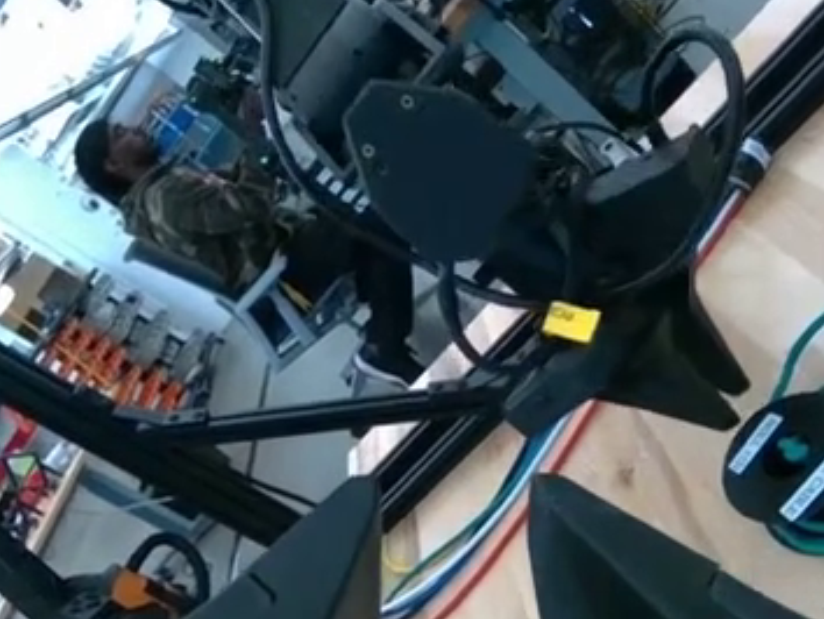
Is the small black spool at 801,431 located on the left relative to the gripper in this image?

No.

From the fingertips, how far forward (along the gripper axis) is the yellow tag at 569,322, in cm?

21.0 centimetres.

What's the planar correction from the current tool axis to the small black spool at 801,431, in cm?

Right by 18.2 centimetres, down by 9.2 centimetres.

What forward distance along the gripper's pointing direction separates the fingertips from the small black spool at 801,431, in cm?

21.8 centimetres.

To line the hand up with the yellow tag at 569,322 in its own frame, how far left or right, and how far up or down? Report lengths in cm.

Right by 6.6 centimetres, down by 3.7 centimetres.

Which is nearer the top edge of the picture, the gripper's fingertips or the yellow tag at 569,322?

The yellow tag at 569,322.

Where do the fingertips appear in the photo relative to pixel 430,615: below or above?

Above.

